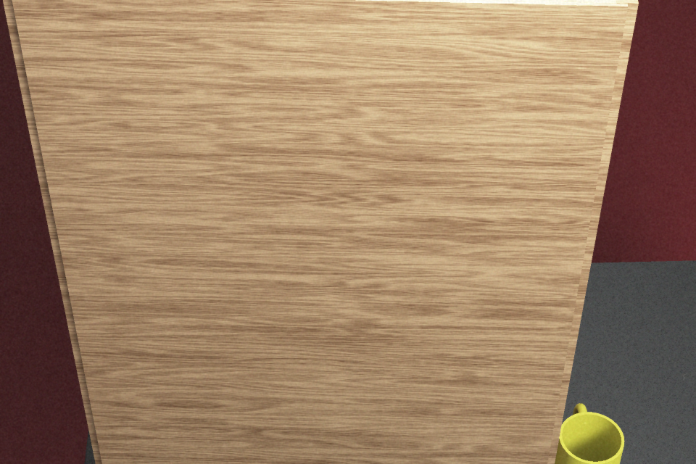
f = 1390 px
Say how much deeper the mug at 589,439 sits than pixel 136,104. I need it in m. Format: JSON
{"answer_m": 0.39}
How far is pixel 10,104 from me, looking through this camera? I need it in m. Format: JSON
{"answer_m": 3.01}
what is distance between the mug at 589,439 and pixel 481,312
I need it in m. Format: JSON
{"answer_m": 0.31}
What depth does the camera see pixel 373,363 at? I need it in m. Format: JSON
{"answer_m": 1.37}
